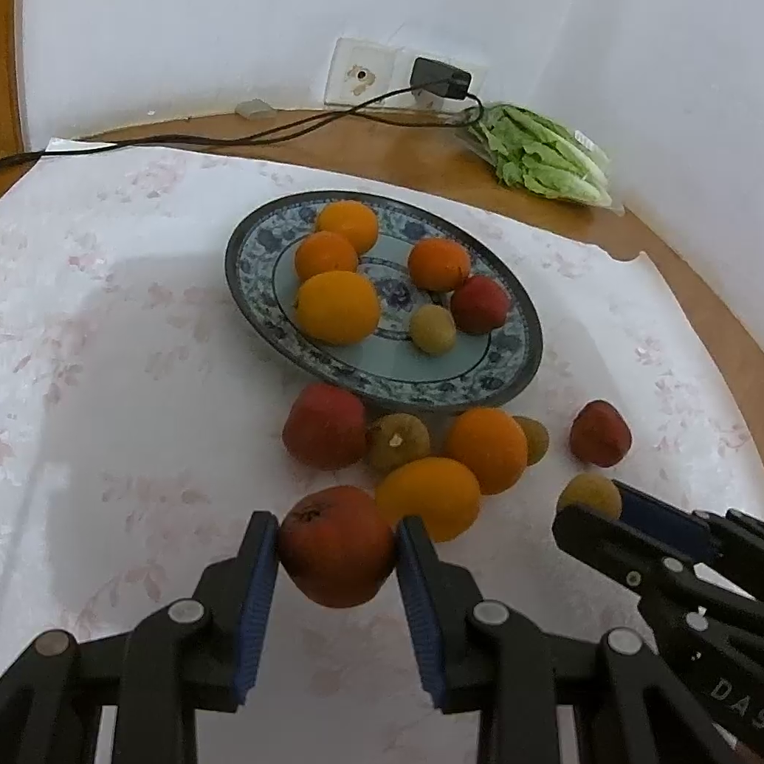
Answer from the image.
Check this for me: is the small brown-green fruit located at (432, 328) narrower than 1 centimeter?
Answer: No.
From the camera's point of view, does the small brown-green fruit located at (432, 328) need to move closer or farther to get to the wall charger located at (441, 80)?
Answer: Farther.
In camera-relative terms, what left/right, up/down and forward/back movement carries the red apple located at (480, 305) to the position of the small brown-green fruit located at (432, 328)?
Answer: Left: 2.9 centimeters, down: 1.6 centimeters and back: 1.2 centimeters.
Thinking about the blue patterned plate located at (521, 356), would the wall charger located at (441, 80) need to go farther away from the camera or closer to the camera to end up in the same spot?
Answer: Closer.
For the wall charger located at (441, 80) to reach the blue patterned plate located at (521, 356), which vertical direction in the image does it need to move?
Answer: Down.
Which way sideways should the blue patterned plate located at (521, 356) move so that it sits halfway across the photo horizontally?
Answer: Left.
